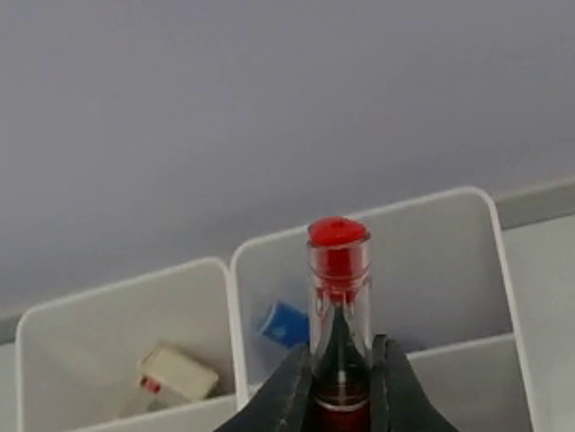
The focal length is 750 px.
### is the surface at [203, 355] closer than 200 mm to the camera
Answer in JSON.
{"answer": false}

### For this photo, is the surface at [374, 425] or the surface at [220, 68] closer to the camera? Answer in JSON.
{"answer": "surface at [374, 425]"}

### Tell me how far into the scene the surface at [391, 207] sits, measured from the camera. Measure in millimetres. No need to be exact. Answer in JSON.
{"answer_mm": 257}

### With the surface at [254, 307] as zero, what's the depth of the surface at [29, 2]? Measure in millimetres. No need to be exact. Answer in JSON.
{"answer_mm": 103}

### Depth estimate for the surface at [406, 327], please. Measure in millimetres. No need to be exact. Answer in JSON.
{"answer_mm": 286}

### If I drew a straight line from the surface at [374, 425] to the surface at [220, 68], how long would it be? Measure in millimetres. No need to be exact. Answer in JSON.
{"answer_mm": 315}

### Tell me the distance between the surface at [29, 2] and the surface at [391, 207]. Measure in millimetres. No need to be exact. Answer in JSON.
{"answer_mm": 221}

